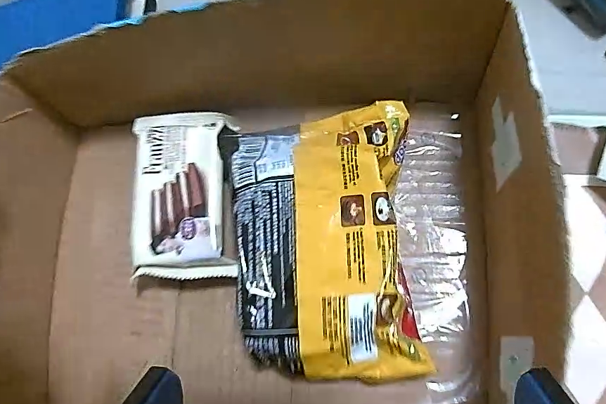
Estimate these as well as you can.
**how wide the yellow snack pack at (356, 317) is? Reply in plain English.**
Around 5.5 cm across.

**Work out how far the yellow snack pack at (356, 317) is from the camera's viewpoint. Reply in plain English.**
I'd say 22.3 cm.

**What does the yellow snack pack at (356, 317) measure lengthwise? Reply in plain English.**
I'd put the yellow snack pack at (356, 317) at 13.6 cm.

